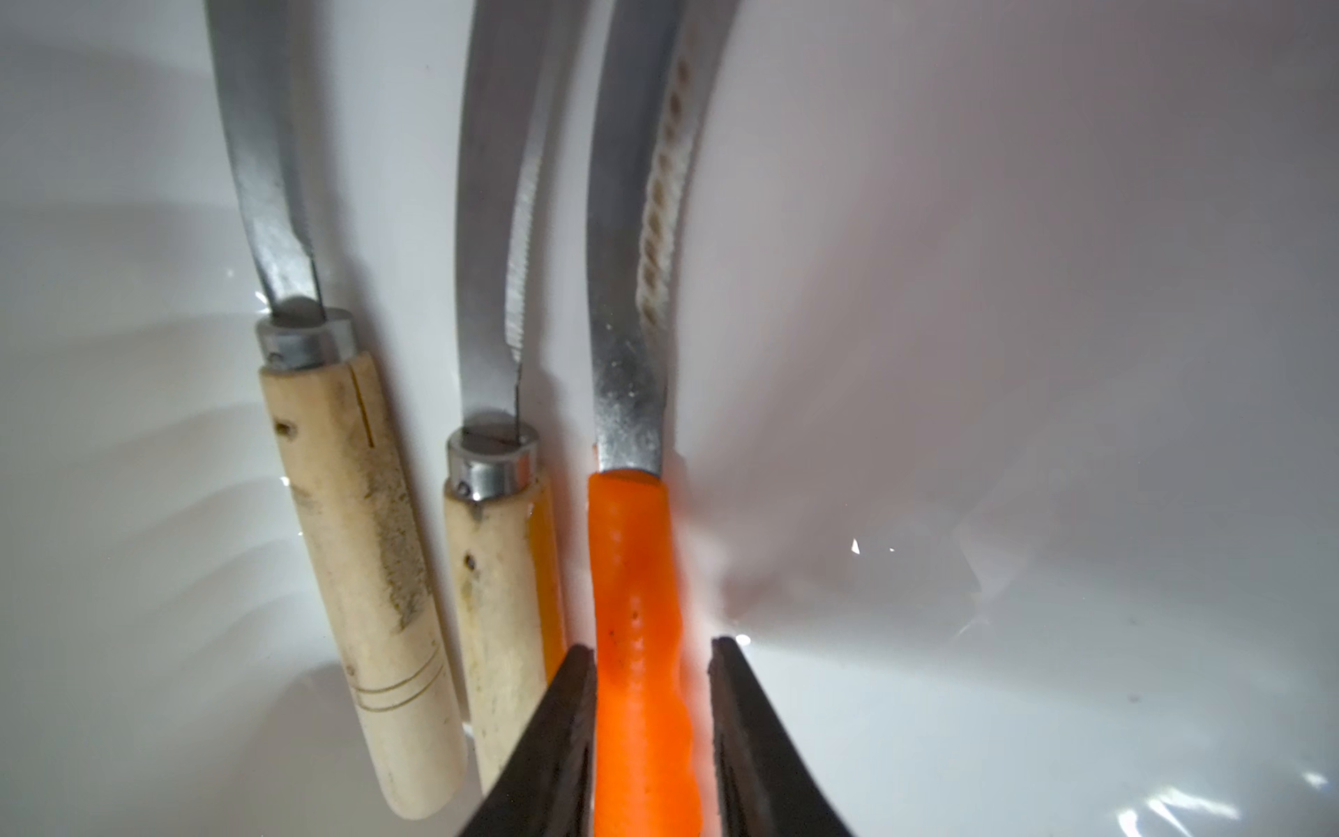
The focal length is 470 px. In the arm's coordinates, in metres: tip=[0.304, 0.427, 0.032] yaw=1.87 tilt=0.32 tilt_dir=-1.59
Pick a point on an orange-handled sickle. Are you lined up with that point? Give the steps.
Orange-handled sickle: pixel (632, 566)
Going straight down, the gripper lands at: (657, 672)
Gap right in the picture ≈ -0.005 m
Gap up in the picture ≈ 0.024 m
Picture right, in the arm's axes = (cos(yaw), sin(yaw)) = (cos(1.87), sin(1.87)) = (-0.295, 0.956)
Picture up, in the arm's axes = (-sin(yaw), cos(yaw)) = (-0.956, -0.295)
Move = gap right × picture right + gap up × picture up = -0.005 × (-0.295, 0.956) + 0.024 × (-0.956, -0.295) = (-0.021, -0.012) m
Goal = tip + move = (0.304, 0.427) + (-0.021, -0.012) = (0.283, 0.415) m
Length of the move = √((-0.021)² + (-0.012)²) = 0.024 m
Lined up (within 0.02 m)? 0.024 ≥ 0.02, so no
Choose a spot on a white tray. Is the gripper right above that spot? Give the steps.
White tray: pixel (1016, 364)
Going straight down, the gripper lands at: (657, 672)
Gap right in the picture ≈ 0.050 m
Gap up in the picture ≈ 0.062 m
Picture right, in the arm's axes = (cos(yaw), sin(yaw)) = (cos(1.87), sin(1.87)) = (-0.295, 0.956)
Picture up, in the arm's axes = (-sin(yaw), cos(yaw)) = (-0.956, -0.295)
Move = gap right × picture right + gap up × picture up = 0.050 × (-0.295, 0.956) + 0.062 × (-0.956, -0.295) = (-0.074, 0.030) m
Goal = tip + move = (0.304, 0.427) + (-0.074, 0.030) = (0.230, 0.457) m
Length of the move = √((-0.074)² + 0.030²) = 0.080 m
Lined up (within 0.02 m)? 0.080 ≥ 0.02, so no
